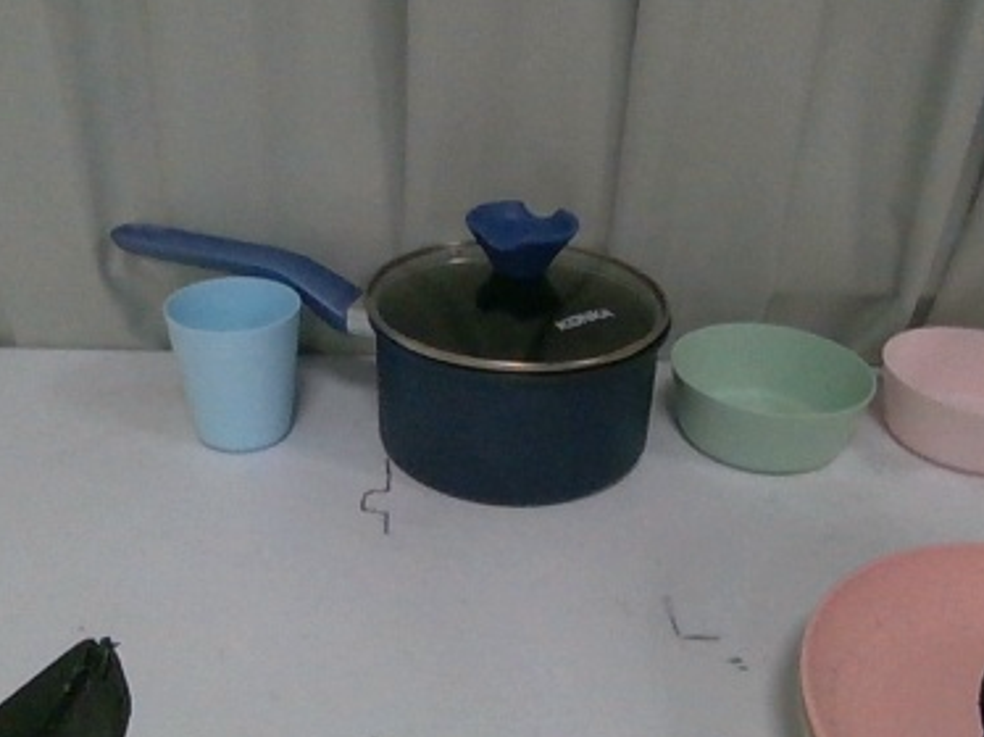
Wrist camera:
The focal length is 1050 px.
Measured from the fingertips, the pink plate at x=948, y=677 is 417 millimeters away.
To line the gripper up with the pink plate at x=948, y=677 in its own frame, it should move 213 millimeters right and 249 millimeters down.
